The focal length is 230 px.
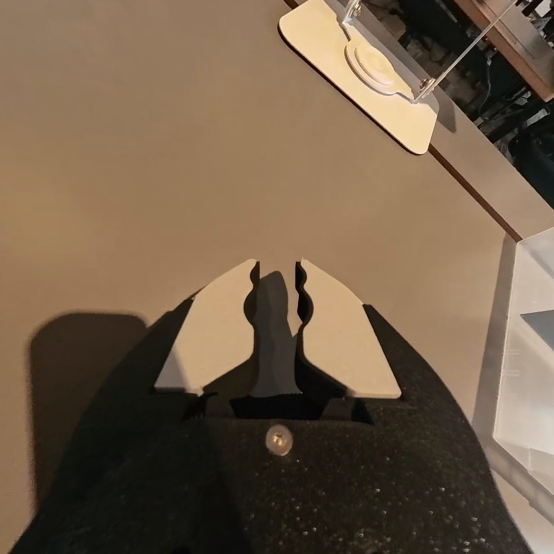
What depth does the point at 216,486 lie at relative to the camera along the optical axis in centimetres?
4.3

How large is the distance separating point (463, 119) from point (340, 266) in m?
0.40

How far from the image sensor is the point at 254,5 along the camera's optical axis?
25.2cm

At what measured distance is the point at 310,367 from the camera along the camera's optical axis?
70 millimetres

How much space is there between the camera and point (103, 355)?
0.12 metres

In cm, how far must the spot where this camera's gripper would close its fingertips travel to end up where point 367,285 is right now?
9.1

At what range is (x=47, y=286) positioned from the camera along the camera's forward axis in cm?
11.5

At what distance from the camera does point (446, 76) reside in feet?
8.32

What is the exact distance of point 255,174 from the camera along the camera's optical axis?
18.4 cm

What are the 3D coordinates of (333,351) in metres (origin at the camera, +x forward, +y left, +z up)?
(0.075, -0.018, -0.024)

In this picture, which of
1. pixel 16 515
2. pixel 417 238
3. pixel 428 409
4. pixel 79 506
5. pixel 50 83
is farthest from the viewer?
pixel 417 238

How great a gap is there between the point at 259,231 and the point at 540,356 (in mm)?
267

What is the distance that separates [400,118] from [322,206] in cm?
20.2

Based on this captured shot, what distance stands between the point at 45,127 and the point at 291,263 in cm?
17.0

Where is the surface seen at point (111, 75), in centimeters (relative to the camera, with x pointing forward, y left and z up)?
(16.3, 11.6, 14.1)

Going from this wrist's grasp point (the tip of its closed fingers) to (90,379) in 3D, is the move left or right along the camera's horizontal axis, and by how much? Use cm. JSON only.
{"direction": "left", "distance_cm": 8.9}

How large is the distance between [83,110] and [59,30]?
2.63 inches

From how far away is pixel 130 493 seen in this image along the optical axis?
0.04m

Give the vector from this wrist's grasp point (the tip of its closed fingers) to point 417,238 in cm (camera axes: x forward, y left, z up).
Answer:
(9.3, -14.3, 3.1)

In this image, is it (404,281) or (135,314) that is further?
(404,281)

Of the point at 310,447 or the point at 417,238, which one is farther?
the point at 417,238

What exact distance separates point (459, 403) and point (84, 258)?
0.943ft

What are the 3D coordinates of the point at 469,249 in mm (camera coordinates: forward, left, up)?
(268, -222, 31)

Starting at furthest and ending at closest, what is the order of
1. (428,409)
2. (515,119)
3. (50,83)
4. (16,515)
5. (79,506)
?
(515,119) → (50,83) → (16,515) → (428,409) → (79,506)

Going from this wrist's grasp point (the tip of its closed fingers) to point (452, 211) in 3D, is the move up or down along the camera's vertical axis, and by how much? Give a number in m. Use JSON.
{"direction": "up", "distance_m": 0.071}

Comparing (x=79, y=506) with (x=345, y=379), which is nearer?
(x=79, y=506)

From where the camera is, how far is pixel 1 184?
12.0 centimetres
